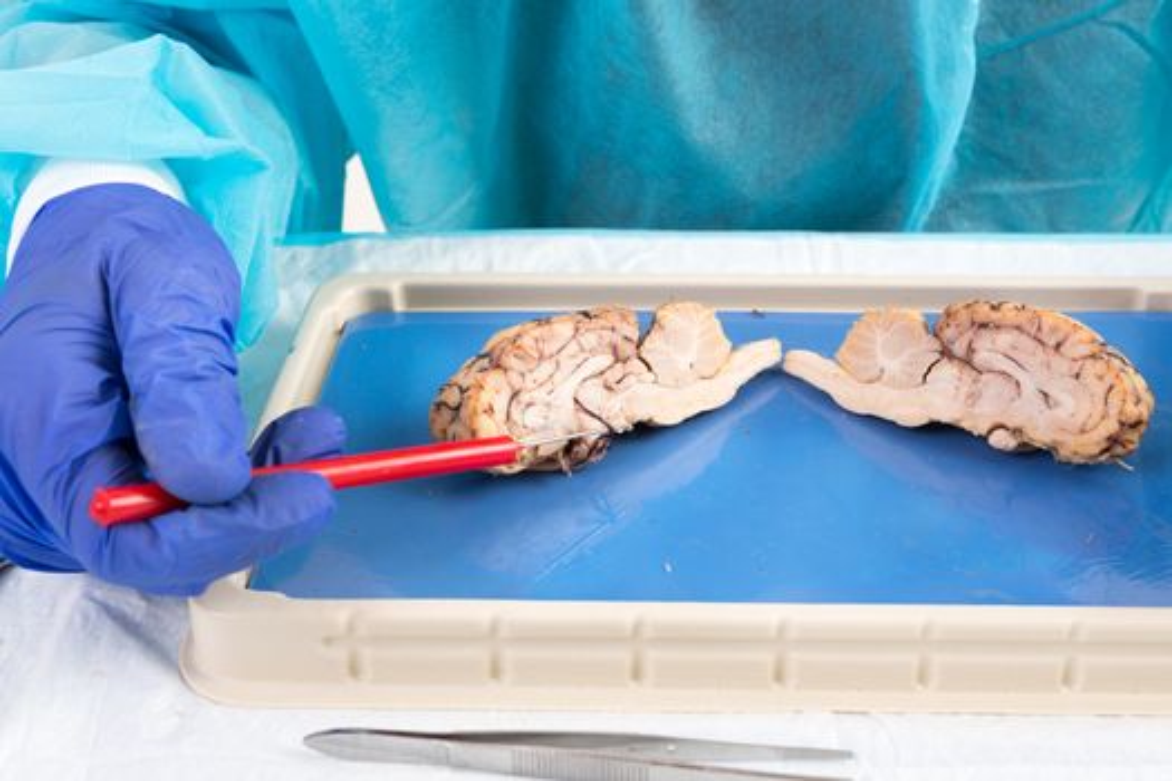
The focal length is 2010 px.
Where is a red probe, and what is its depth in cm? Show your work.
Pixel: (331, 469)
Edge pixels: (90, 509), (581, 434)
Apparent span = √((581 − 90)² + (509 − 434)²) = 497 px
True span ≈ 13.2 cm
Distance from the camera = focal length × true span ÷ apparent span = 2010 × 13.2 ÷ 497 = 53.4 cm
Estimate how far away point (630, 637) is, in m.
0.515
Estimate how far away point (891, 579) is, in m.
0.543
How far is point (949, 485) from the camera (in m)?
0.587
